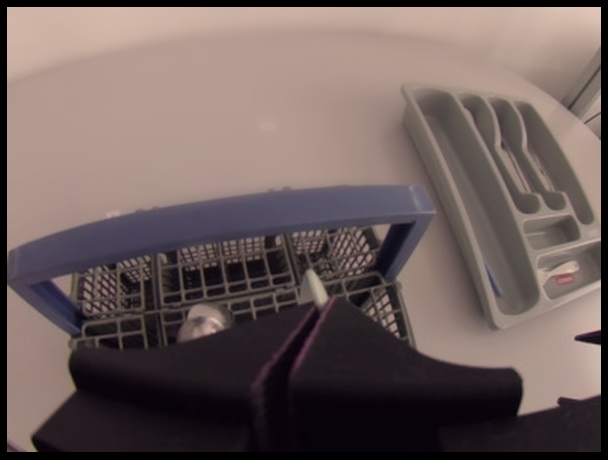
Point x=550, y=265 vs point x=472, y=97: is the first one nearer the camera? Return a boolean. True
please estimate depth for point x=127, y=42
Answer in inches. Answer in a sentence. The depth is 20.7 inches.
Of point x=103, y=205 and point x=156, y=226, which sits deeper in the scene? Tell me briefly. Looks like point x=103, y=205.
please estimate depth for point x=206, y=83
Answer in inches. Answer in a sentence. It's roughly 19.3 inches from the lens.
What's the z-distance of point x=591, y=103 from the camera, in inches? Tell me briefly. Maybe 23.6 inches.
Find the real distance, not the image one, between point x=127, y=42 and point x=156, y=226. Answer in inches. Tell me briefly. Straight line: 23.8 inches.
